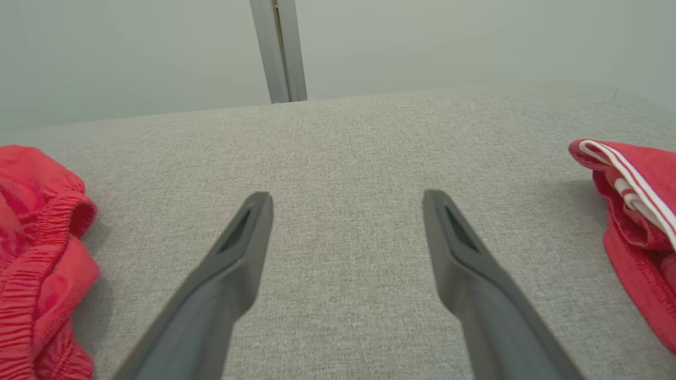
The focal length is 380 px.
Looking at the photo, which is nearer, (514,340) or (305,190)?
(514,340)

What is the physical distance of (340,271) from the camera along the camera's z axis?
0.23 metres

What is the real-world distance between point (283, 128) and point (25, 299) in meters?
0.25

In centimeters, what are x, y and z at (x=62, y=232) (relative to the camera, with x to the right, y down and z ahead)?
(-15.9, 2.5, 21.6)

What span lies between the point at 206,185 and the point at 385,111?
19.9cm

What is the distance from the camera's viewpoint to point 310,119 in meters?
0.39

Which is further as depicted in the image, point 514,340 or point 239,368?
point 239,368

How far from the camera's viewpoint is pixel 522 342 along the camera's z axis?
0.07m

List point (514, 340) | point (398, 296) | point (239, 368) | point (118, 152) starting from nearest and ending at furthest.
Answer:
point (514, 340) < point (239, 368) < point (398, 296) < point (118, 152)

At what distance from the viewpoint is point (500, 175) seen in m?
0.28

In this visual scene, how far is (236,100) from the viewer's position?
739 mm

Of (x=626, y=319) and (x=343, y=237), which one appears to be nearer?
(x=626, y=319)

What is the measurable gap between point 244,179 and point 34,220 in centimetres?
13.6

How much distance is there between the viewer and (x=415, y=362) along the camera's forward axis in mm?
182

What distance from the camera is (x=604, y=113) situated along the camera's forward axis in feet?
1.19

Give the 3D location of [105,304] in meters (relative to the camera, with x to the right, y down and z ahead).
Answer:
(-0.134, 0.066, 0.218)

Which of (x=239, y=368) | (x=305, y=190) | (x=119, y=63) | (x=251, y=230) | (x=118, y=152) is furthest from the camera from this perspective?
(x=119, y=63)

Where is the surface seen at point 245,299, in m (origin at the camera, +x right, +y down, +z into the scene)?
(-0.021, 0.025, 0.086)

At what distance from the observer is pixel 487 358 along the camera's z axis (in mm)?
67

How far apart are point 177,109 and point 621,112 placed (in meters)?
0.71

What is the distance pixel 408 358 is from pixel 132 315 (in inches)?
5.95

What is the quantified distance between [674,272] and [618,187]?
52 mm

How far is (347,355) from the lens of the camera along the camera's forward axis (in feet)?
0.61
